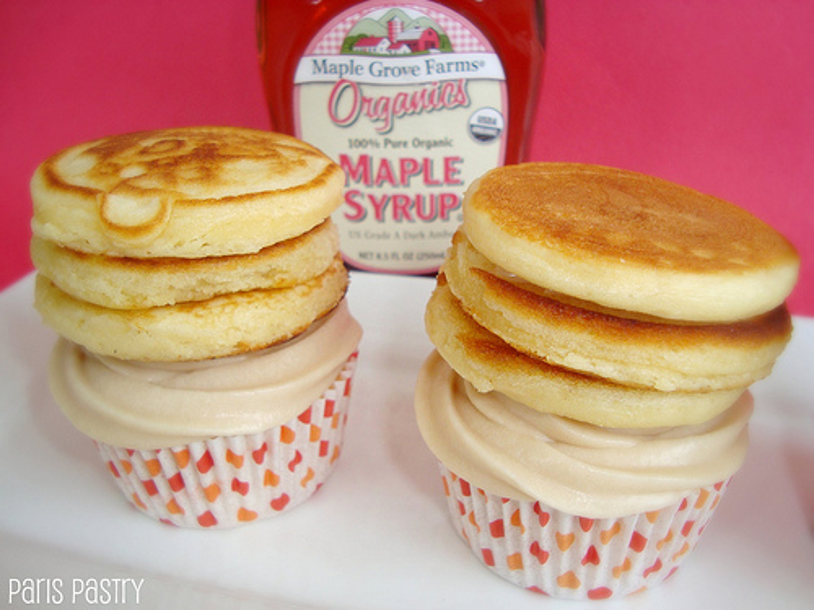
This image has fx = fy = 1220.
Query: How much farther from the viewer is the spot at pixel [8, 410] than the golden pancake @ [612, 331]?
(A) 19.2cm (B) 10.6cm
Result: B
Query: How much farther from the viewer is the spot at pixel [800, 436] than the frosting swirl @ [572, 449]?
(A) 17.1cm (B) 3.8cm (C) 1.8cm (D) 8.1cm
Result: D
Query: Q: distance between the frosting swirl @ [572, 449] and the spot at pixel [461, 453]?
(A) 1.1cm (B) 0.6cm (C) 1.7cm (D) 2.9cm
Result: D
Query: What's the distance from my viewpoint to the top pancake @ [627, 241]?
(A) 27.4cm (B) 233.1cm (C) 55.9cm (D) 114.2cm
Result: A
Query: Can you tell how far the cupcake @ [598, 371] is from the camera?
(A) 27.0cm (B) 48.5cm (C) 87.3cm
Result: A
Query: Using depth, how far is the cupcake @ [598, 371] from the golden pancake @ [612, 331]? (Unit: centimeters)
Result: 1.0cm
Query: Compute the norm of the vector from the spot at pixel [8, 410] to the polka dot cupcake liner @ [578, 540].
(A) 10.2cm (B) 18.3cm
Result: B
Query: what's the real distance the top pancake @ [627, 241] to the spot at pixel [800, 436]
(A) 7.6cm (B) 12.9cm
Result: B
